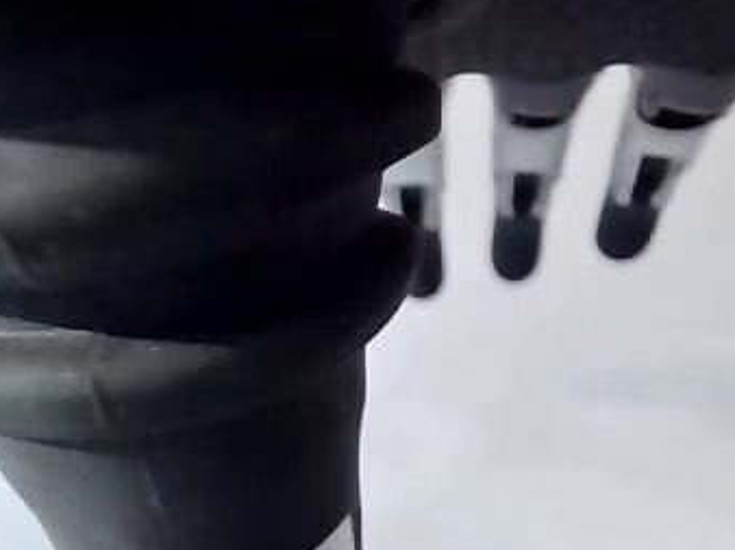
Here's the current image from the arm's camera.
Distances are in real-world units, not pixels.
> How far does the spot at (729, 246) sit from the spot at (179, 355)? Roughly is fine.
Around 13 inches.
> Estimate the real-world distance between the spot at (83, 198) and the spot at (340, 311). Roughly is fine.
Around 1 inch.
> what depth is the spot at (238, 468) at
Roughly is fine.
Around 3 inches.
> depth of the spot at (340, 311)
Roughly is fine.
Around 3 inches.
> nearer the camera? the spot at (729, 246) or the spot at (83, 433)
The spot at (83, 433).
